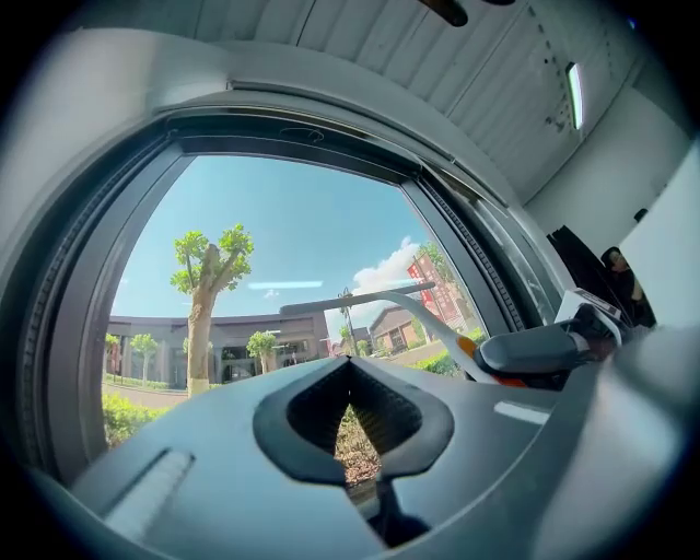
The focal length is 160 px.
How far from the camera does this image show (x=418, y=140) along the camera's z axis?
0.96 m

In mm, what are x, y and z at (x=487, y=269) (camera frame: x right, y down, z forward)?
(333, -17, 330)

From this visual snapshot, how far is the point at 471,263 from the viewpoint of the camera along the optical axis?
1.177 feet

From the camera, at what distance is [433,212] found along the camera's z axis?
456 mm

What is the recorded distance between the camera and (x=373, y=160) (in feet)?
1.41

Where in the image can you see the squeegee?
[361, 298]

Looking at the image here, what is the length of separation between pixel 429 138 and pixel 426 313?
1487mm

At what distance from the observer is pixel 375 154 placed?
42.9cm

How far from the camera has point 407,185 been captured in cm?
54.2

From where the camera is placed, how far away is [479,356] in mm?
88

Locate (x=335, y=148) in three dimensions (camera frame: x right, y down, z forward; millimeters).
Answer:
(-37, -344, 375)

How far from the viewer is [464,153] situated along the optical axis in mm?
1155
